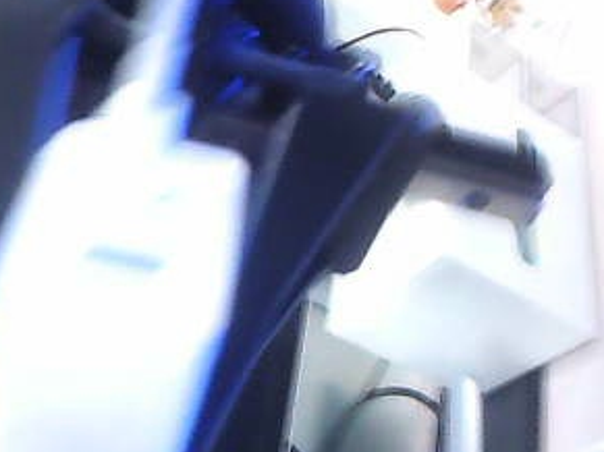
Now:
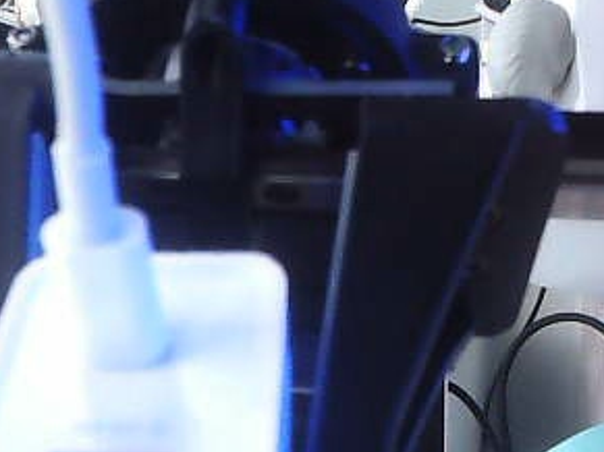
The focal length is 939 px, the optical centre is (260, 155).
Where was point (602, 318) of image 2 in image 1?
[434, 396]
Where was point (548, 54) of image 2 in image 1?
hidden
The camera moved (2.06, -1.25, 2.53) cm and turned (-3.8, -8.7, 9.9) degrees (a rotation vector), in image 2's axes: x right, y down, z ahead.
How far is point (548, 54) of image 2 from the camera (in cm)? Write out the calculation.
Same point in image 1: hidden, so can't triangulate
Estimated depth ≈ 57.1 cm
